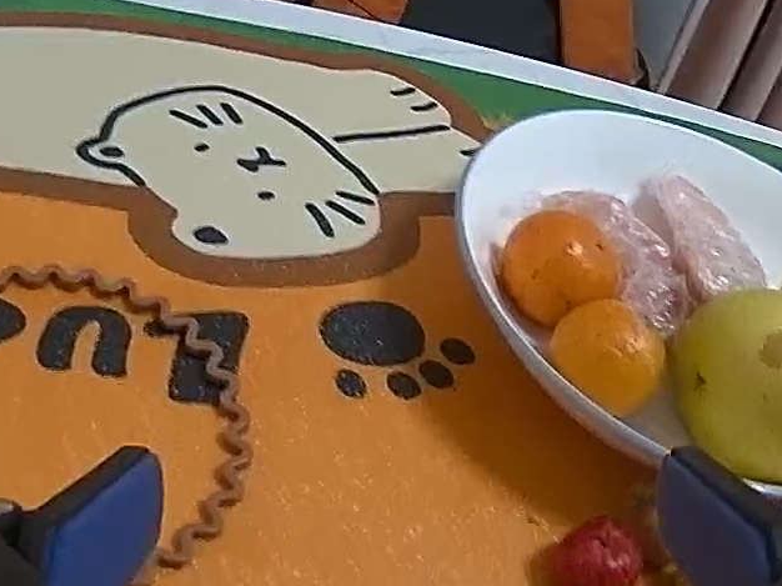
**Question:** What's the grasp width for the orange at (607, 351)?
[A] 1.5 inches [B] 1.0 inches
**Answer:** [A]

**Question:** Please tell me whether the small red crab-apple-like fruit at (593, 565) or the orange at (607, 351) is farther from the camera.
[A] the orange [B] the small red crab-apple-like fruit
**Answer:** [A]

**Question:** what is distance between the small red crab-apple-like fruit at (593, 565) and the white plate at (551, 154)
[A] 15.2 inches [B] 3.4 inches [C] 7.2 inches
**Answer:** [C]

